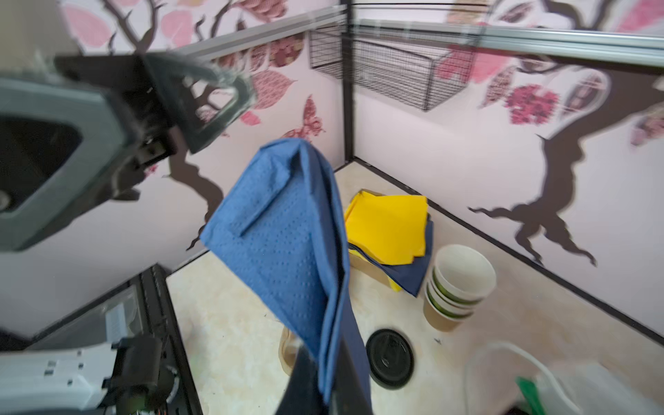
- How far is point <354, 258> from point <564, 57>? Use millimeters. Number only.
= 516
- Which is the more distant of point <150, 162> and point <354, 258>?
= point <354, 258>
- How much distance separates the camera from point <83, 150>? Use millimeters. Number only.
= 76
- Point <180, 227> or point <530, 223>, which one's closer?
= point <530, 223>
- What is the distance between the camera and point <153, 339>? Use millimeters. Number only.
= 392
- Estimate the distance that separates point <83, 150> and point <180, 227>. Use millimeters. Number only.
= 675
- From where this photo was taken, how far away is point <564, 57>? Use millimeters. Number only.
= 395
